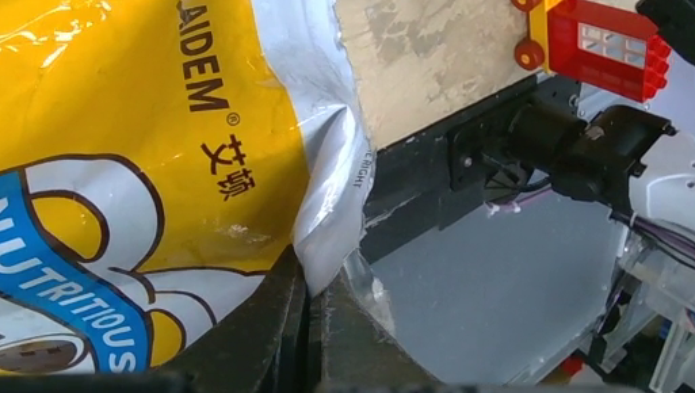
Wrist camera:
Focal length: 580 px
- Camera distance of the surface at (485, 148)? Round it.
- About 57cm.
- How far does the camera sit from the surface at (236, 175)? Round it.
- About 14cm.
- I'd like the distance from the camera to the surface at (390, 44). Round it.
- About 45cm.
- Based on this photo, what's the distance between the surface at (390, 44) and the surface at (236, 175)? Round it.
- About 34cm.
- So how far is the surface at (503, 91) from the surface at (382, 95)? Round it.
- About 16cm.
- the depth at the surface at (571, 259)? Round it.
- About 85cm.
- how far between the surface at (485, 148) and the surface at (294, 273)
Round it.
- About 48cm.
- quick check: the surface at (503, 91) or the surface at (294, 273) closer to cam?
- The surface at (294, 273).
